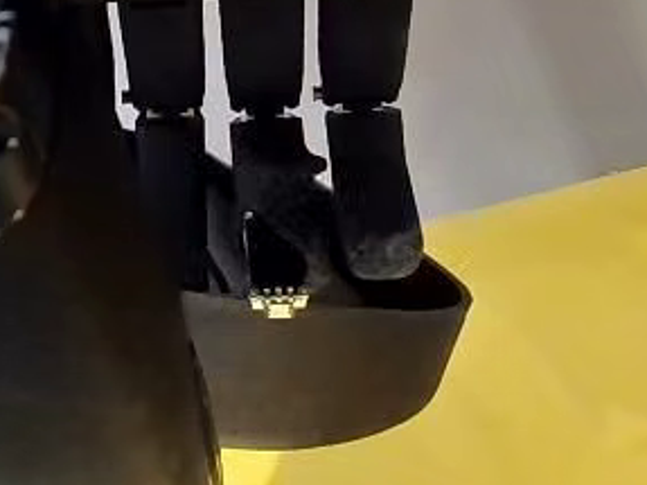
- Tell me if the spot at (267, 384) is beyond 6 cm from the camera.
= yep
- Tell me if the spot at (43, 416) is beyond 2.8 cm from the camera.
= yep
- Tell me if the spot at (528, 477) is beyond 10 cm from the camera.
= yep
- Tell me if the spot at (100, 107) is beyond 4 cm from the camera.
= yep
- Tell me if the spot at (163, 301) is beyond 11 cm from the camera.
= nope
